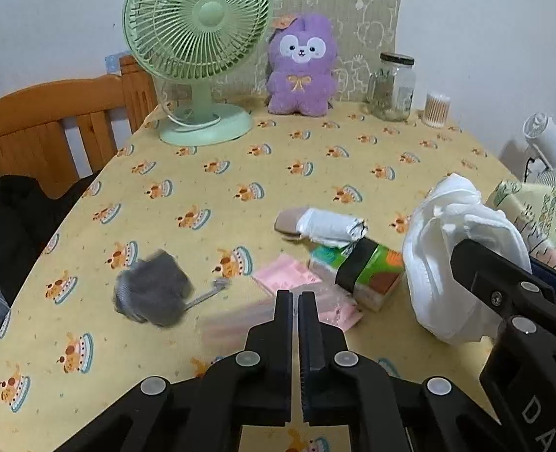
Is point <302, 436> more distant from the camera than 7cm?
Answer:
yes
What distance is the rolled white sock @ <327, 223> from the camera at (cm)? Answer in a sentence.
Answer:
The camera is 26.0cm from the rolled white sock @ <327, 223>.
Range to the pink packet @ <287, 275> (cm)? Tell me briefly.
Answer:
Somewhere near 25.1cm.
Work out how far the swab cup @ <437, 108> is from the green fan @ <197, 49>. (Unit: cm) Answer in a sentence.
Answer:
That's roughly 49.5cm.
